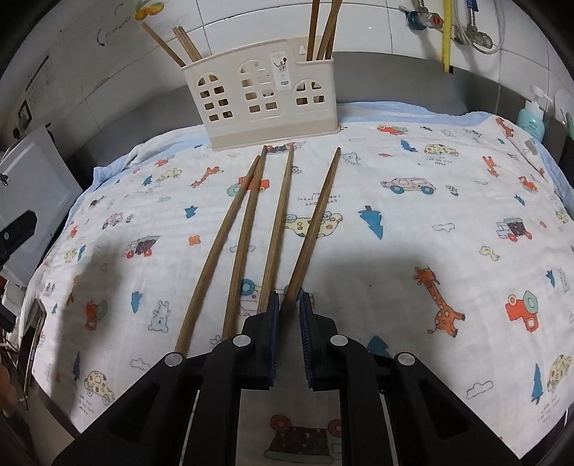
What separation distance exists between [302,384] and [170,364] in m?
0.072

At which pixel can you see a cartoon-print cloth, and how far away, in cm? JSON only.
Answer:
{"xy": [413, 229], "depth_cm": 15.2}

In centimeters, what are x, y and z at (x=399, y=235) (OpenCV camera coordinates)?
(8.5, -0.6, 15.1)

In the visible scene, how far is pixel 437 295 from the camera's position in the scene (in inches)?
4.55

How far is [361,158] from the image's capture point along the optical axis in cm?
22.3

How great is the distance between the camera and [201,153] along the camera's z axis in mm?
309

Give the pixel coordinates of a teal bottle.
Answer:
(531, 120)

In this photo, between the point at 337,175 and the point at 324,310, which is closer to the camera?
the point at 324,310

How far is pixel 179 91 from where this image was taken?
297mm

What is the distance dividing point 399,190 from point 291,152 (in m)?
0.133

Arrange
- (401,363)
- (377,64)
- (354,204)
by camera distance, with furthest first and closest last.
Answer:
(377,64)
(354,204)
(401,363)

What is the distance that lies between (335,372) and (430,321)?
8.2cm

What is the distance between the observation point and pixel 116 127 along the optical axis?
0.325 meters

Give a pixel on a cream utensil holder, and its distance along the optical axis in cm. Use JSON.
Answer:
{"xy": [263, 103], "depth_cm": 24.1}

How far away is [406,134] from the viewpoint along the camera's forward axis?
0.251 m

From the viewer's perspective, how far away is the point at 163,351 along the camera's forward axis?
0.124 meters

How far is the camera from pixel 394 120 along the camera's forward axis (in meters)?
0.288

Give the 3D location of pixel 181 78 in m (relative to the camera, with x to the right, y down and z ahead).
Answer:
(-0.200, -0.316, 0.298)

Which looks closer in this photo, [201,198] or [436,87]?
[201,198]

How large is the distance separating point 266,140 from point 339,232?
0.193 m
